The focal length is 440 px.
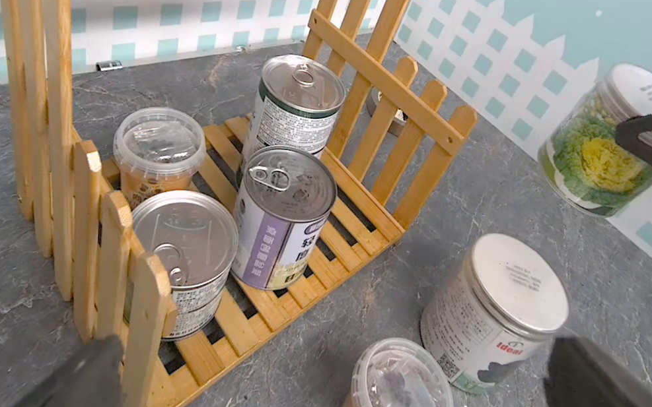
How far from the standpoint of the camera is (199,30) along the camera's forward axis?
608 millimetres

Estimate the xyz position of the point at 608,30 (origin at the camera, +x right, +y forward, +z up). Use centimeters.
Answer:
(43.1, 63.5, 24.7)

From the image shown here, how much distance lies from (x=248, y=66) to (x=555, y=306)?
45.8 cm

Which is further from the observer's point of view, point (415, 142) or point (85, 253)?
point (415, 142)

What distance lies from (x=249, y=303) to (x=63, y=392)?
29.9cm

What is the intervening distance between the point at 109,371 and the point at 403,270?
39.3cm

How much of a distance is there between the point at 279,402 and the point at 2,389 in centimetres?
17.7

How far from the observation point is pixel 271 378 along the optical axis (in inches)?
14.22

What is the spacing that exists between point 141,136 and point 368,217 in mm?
236

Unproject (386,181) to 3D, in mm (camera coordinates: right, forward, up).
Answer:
(65, 473, 25)

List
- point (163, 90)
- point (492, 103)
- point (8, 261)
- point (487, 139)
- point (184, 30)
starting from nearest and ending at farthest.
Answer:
point (8, 261) → point (163, 90) → point (184, 30) → point (487, 139) → point (492, 103)

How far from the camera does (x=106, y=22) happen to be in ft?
1.671

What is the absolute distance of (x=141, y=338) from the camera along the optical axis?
209 mm

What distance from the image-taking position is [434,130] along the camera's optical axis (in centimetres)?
39.7

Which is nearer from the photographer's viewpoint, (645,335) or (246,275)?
(246,275)

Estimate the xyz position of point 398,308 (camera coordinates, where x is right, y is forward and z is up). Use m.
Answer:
(0.069, 0.440, -0.088)

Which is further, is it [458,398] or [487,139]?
[487,139]

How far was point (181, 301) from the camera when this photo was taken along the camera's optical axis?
0.971 feet

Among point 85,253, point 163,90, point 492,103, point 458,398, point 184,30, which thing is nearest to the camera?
point 85,253

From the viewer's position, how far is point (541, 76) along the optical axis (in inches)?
28.78

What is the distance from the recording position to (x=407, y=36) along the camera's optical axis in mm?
901

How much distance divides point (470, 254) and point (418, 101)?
0.435 feet

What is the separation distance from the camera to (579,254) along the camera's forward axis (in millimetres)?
585
